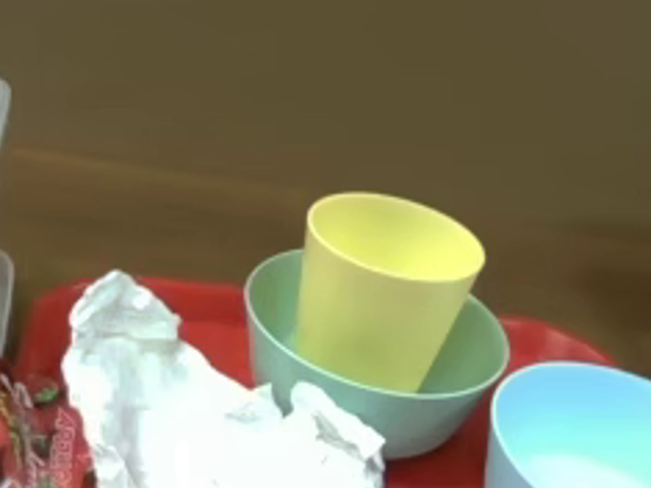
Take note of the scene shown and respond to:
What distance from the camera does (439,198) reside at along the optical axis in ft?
2.138

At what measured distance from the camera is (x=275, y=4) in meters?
0.575

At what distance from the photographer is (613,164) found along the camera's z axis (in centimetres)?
66.2

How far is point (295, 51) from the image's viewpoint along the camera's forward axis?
591 mm

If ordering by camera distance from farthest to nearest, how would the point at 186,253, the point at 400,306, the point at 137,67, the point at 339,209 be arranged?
1. the point at 137,67
2. the point at 186,253
3. the point at 339,209
4. the point at 400,306

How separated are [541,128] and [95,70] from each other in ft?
1.005

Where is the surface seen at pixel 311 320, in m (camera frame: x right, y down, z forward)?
(-0.006, 0.032, 0.376)

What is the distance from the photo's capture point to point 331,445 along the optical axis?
13.50 inches

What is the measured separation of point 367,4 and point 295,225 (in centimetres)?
14.9

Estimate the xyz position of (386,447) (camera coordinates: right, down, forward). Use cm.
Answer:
(2.4, 8.3, 36.3)

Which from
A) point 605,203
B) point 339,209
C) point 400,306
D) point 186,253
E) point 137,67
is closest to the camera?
point 400,306

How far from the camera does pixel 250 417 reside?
333 millimetres

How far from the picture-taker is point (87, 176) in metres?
0.571

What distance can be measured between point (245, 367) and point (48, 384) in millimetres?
100

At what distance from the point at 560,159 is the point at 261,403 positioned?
0.391 meters

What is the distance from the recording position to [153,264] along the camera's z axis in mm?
491

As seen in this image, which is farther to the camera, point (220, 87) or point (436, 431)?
point (220, 87)

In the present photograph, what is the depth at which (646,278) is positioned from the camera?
61.5cm

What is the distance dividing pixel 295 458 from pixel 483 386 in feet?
0.279

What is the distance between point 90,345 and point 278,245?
0.228 m

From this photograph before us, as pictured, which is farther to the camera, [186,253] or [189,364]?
[186,253]

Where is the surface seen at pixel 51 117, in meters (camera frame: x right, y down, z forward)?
(-0.180, -0.082, 0.585)

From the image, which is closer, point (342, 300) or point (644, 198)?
point (342, 300)
